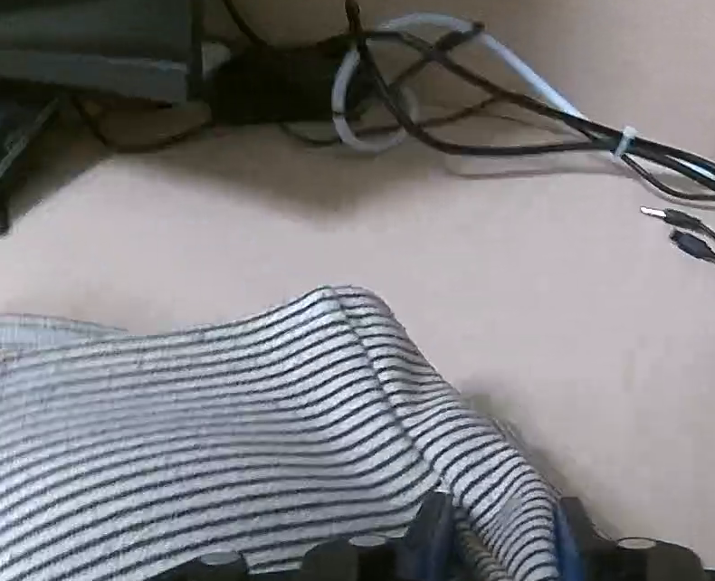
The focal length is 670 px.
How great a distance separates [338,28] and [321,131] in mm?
86

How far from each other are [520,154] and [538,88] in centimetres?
4.4

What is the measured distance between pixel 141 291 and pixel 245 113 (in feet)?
0.60

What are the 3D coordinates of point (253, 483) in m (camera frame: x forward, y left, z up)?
(0.128, 0.021, -0.037)

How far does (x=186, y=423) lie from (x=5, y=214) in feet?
1.06

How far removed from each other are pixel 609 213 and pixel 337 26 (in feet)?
0.78

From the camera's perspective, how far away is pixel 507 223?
0.34 m

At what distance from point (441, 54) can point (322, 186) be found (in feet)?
0.32

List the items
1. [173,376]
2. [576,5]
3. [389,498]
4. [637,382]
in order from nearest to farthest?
[389,498], [173,376], [637,382], [576,5]

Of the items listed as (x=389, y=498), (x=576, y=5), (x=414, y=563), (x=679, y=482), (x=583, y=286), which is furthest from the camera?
(x=576, y=5)

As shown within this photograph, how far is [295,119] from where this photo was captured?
17.21 inches

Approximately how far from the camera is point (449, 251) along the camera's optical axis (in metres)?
0.32

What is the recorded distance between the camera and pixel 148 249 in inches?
13.41

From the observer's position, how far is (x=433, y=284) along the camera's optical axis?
303mm

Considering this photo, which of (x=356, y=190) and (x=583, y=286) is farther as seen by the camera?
(x=356, y=190)

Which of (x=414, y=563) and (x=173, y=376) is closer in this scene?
(x=414, y=563)

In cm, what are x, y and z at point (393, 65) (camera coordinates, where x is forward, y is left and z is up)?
(39.1, -1.7, 13.5)

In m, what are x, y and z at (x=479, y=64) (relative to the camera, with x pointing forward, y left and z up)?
(0.392, -0.069, 0.139)

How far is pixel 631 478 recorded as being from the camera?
0.21 metres

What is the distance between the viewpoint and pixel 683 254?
315 millimetres

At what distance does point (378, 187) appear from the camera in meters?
0.38

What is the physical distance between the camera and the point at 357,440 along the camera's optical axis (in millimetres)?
144

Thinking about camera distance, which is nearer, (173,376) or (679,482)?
(173,376)
